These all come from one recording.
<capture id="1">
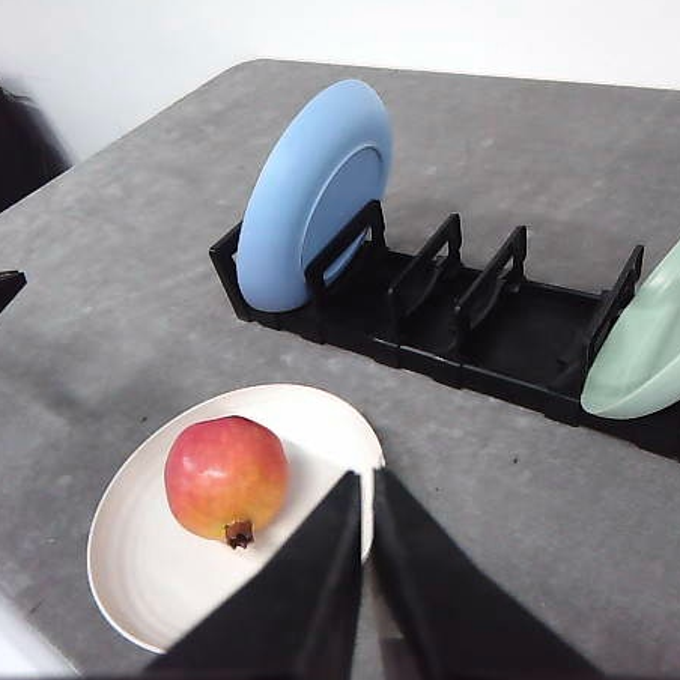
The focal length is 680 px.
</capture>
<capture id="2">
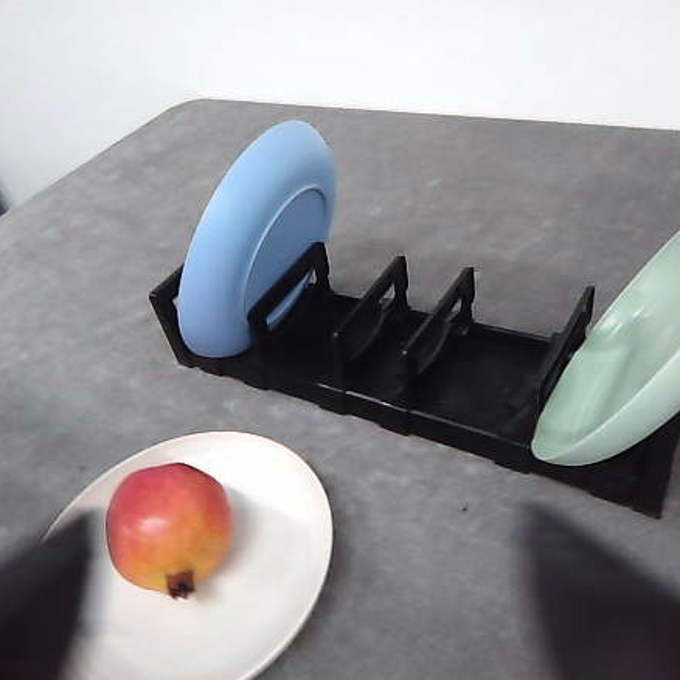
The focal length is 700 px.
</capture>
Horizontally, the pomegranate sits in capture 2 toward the left.
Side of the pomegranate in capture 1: left.
